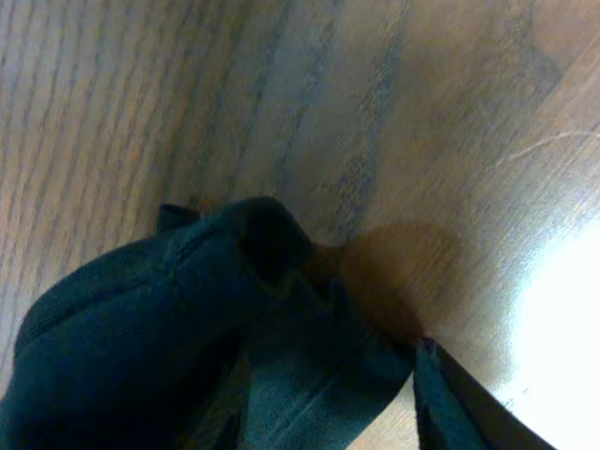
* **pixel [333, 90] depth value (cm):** 8.5
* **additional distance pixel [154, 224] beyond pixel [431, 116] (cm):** 2.9
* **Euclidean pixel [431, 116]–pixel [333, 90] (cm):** 2.1
